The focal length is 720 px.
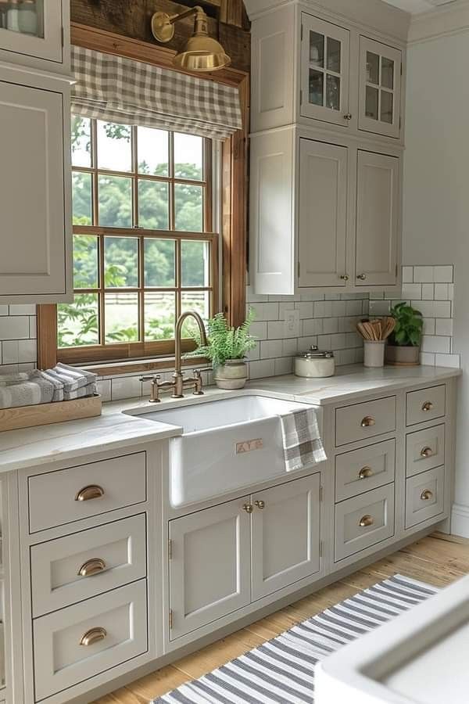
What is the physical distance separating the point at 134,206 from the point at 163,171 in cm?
26

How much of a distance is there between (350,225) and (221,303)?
0.83m

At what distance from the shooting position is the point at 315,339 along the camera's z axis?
4.18 m

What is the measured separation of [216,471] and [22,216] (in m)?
1.16

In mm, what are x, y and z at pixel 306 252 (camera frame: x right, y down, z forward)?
(364, -502, 3605)

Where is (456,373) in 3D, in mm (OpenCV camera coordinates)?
(1281, 124, 4121)

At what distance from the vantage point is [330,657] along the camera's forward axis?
90 centimetres

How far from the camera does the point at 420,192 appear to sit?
4246 millimetres

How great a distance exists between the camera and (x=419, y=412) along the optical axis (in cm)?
391

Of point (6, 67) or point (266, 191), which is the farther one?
point (266, 191)

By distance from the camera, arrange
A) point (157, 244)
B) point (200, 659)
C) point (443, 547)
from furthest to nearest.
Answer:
point (443, 547)
point (157, 244)
point (200, 659)

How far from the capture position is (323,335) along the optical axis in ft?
13.9

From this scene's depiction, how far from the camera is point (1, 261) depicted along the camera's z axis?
2344mm

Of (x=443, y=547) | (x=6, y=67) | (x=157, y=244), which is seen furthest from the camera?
(x=443, y=547)

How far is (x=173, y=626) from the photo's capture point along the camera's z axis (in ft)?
8.70

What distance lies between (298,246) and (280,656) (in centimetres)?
188

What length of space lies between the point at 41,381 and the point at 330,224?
5.87 feet

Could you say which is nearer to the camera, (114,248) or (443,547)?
(114,248)

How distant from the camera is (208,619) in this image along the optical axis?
2.79 meters

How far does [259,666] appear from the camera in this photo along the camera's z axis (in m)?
2.76

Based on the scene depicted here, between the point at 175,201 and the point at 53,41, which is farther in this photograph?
the point at 175,201

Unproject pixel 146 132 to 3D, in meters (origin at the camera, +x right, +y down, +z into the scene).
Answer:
(-0.41, -1.03, 3.35)

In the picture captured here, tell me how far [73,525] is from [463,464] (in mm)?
2667
